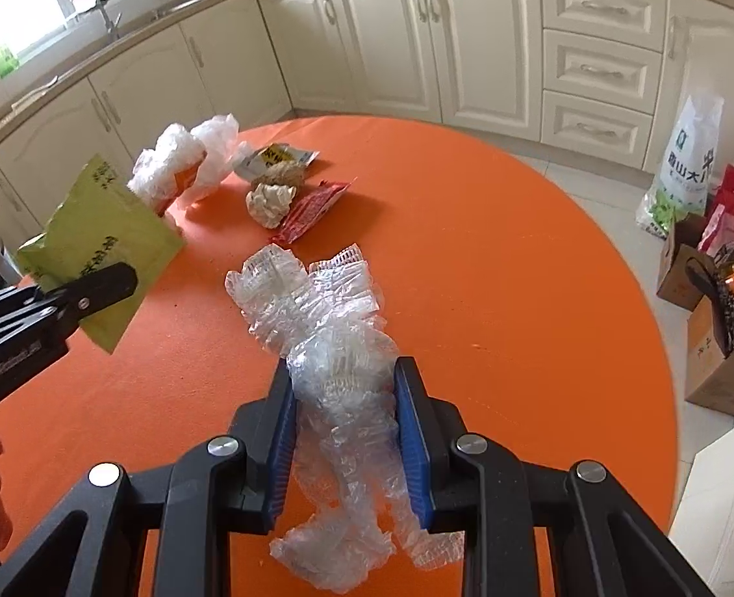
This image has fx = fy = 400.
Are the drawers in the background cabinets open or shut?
The drawers are shut.
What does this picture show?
A gripper holds a crumpled piece of clear plastic wrap over a round orange table with other litter on it, in a room with cream cabinets.
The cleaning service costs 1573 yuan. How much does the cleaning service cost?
The cleaning service costs 1573 yuan.
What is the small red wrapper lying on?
The orange table
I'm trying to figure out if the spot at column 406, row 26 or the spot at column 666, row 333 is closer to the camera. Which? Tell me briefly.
The spot at column 666, row 333 is nearer the lens.
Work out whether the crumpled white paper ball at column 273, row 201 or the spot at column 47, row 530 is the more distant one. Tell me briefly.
The crumpled white paper ball at column 273, row 201 is farther.
